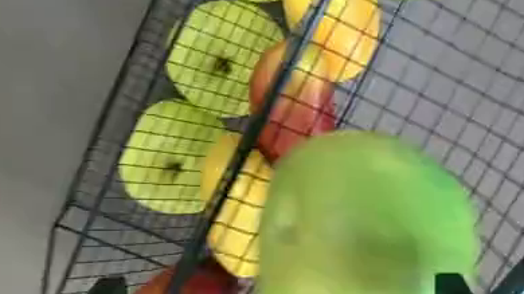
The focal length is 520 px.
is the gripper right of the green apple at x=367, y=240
nope
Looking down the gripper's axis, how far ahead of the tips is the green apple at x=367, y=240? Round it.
1 centimeter
